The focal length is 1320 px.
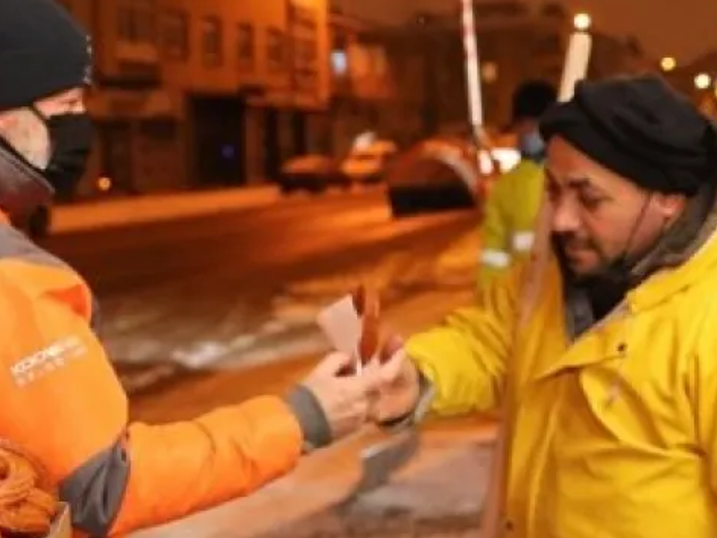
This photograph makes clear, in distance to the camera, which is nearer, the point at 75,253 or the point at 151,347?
the point at 151,347

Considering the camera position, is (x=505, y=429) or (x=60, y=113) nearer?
(x=60, y=113)

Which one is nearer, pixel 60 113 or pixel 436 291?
pixel 60 113

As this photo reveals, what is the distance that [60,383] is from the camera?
1992mm

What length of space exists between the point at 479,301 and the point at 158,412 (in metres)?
5.99

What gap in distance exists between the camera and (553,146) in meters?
2.69

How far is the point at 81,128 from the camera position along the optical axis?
2.46 meters

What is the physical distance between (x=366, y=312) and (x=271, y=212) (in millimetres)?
29712

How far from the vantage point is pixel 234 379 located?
10.4m

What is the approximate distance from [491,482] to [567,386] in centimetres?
51

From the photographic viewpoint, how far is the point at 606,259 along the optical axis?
265cm

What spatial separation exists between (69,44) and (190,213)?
31114 mm

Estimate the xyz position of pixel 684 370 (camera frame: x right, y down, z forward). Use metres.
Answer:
(0.60, 0.18, 2.44)

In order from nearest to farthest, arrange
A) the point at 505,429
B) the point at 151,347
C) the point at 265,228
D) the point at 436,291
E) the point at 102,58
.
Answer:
the point at 505,429 → the point at 151,347 → the point at 436,291 → the point at 265,228 → the point at 102,58

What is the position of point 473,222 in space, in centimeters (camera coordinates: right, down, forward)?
(221, -90, 2560)

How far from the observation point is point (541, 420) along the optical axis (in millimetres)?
2738

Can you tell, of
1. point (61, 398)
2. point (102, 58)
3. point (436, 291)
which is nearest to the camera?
point (61, 398)

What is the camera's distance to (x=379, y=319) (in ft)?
10.1

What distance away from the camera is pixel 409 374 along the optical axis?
3.00 metres

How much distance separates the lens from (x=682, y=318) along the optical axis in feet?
8.07

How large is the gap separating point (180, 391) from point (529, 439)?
24.5 ft

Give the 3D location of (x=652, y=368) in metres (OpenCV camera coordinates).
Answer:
(0.55, 0.19, 2.49)

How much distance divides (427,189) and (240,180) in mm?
26457
